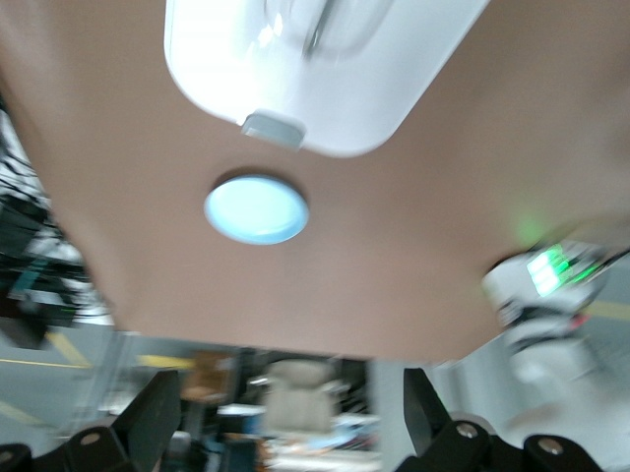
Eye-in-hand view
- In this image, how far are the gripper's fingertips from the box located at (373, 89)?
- 29.6 cm
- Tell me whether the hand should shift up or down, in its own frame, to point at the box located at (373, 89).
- up
